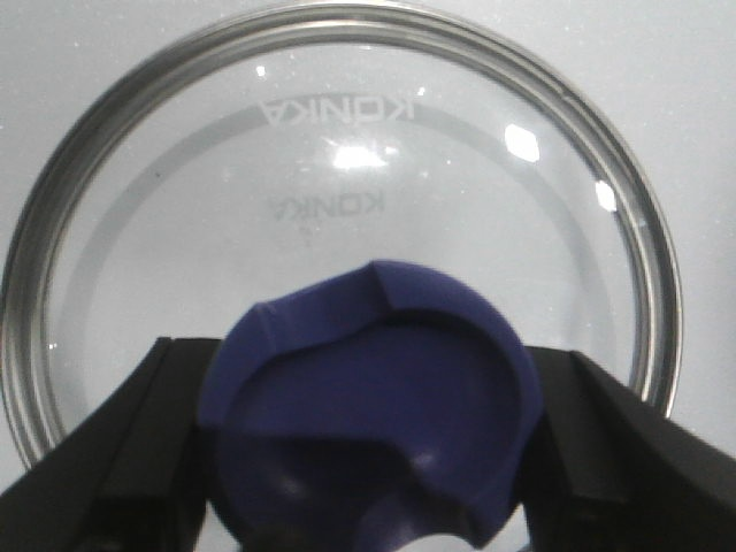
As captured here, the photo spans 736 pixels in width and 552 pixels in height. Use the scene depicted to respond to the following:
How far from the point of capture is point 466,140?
0.586ft

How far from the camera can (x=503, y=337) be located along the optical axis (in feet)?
0.286

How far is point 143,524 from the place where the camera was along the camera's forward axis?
0.078m

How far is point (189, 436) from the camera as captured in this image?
8.9cm

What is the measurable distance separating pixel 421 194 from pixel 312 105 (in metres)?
0.044

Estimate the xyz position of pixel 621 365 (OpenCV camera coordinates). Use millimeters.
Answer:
(76, 34, 172)

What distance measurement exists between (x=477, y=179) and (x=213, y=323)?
3.75 inches

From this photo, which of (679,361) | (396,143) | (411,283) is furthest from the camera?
(396,143)

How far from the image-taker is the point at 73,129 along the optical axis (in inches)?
5.79

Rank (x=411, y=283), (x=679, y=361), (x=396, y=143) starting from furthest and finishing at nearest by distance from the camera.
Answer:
(x=396, y=143) > (x=679, y=361) > (x=411, y=283)

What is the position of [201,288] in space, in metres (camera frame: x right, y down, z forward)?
(-0.052, 0.011, 0.175)

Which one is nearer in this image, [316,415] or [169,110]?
[316,415]

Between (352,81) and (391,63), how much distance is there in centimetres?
1.2

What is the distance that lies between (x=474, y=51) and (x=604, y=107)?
0.139 ft

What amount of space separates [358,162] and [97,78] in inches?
3.02

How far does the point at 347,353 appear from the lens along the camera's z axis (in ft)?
0.296

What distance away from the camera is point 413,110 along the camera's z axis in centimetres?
17.3

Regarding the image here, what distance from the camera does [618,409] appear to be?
0.293 feet

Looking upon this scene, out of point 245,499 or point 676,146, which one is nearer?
point 245,499

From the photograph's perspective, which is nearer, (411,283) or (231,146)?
(411,283)

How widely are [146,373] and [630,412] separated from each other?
0.262 ft

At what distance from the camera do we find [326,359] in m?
0.090

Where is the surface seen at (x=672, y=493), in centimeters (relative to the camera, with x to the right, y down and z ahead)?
(3.9, 3.1, 7.4)
